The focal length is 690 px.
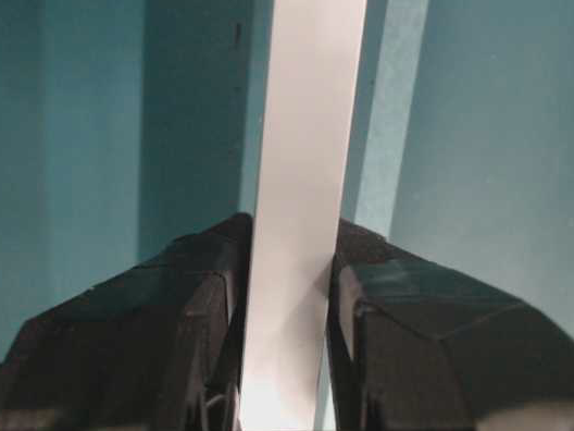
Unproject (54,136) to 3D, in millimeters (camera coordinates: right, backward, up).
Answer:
(-72, -212, 24)

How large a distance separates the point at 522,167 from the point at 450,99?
0.109 ft

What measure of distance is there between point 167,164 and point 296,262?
103 mm

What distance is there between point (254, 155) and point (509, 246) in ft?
0.297

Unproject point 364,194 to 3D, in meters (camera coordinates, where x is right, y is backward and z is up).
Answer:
(0.025, -0.224, 0.007)

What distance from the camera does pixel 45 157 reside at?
0.703 ft

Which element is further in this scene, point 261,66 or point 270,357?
point 261,66

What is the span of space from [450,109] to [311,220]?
0.366 ft

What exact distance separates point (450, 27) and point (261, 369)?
128 millimetres

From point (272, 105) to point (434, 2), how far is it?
0.113 metres

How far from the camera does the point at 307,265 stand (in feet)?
0.408

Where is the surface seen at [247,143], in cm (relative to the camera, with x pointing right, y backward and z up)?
(-1.2, -21.5, 2.3)

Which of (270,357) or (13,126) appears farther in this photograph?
(13,126)

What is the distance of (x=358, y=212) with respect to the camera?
22.6 cm

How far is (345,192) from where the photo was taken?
0.224 meters

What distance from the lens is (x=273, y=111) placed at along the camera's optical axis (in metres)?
0.115

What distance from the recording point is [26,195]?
0.218m

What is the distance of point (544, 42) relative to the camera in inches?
8.30

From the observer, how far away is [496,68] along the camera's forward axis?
0.213 metres

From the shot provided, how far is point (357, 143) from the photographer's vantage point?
219 mm

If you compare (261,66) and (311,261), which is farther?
(261,66)
